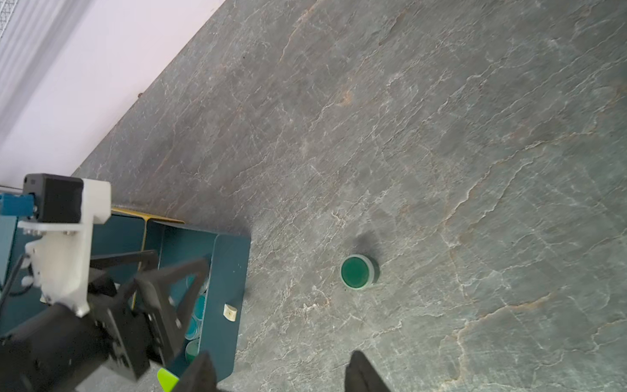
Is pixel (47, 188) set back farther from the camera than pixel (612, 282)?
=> No
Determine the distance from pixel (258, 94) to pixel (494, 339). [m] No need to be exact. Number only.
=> 0.40
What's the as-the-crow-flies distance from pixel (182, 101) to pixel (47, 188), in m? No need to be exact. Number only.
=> 0.41
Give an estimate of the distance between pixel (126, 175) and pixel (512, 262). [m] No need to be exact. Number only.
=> 0.66
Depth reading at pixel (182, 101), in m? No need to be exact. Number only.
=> 0.53
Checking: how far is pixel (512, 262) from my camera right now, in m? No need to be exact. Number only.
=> 0.28
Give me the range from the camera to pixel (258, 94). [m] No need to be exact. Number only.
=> 0.45
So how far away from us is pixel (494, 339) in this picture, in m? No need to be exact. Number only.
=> 0.28
